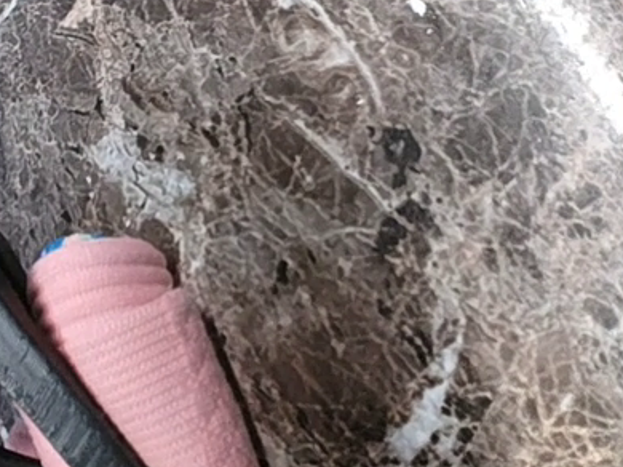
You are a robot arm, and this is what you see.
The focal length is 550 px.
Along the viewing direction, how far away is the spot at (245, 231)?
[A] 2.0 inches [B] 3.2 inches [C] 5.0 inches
C

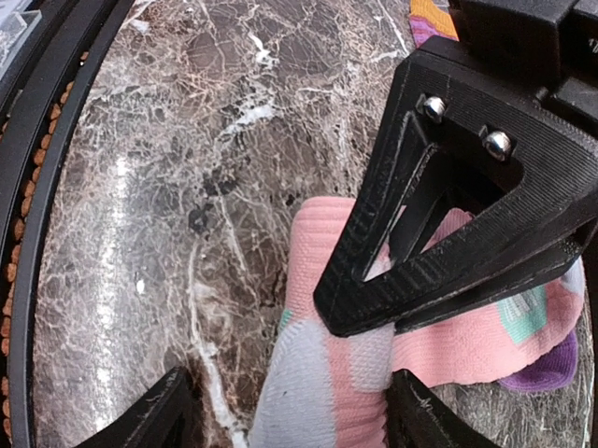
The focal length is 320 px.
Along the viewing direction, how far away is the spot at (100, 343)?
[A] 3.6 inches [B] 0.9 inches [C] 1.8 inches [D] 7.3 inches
A

